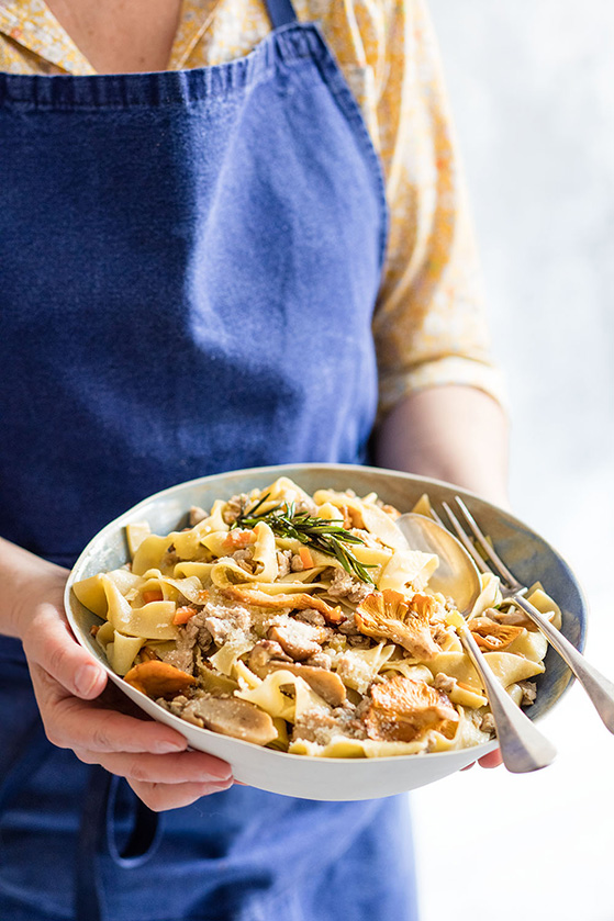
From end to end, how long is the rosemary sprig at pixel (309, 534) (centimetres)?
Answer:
7.7 centimetres, roughly.
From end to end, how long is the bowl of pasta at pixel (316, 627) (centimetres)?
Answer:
25.9 centimetres, roughly.
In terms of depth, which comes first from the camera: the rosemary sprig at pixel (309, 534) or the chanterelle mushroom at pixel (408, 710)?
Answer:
Going with the chanterelle mushroom.
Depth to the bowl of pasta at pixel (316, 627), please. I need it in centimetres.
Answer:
The depth is 58.5 centimetres.
